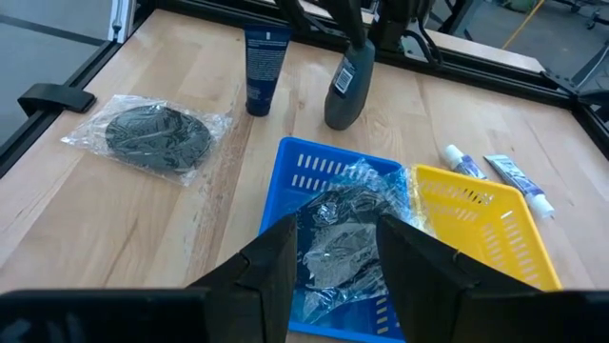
> In the direction the gripper is pointing, how far off is the dark blue tube seen at [265, 57] in cm? Answer in a sentence.
In the gripper's forward direction, the gap from the tips to the dark blue tube seen at [265, 57] measures 23 centimetres.
> Which way, and how far, should the hand shift sideways to be centered on the dark blue tube seen at [265, 57] in cm? Answer in a sentence.
To be in line with the dark blue tube seen at [265, 57], the fingertips should slide 5 centimetres left.
> Would you say the blue tray seen at [314, 160] is less than 10 centimetres from the gripper's fingertips? Write 1 for yes and 0 for no.
0
> Estimate the vertical offset, in the tool frame, from the end-effector axis to the dark blue tube seen at [265, 57]. I need it in cm. Answer in a sentence.
The TCP, moving up or down in the tool frame to center on the dark blue tube seen at [265, 57], needs to go 5 centimetres up.
